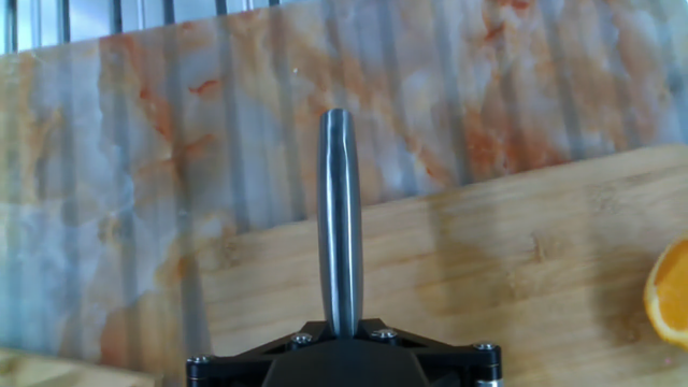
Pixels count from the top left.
The surface at (264, 55) closer than 300 mm to the lens?
Nope

Is distance camera to the surface at (511, 327) smaller than 200 mm?
Nope

I need the actual distance from the surface at (419, 255) to the surface at (143, 364), not the on-screen one. In millimeters, please. Reply in plain English.
Close to 200 mm.

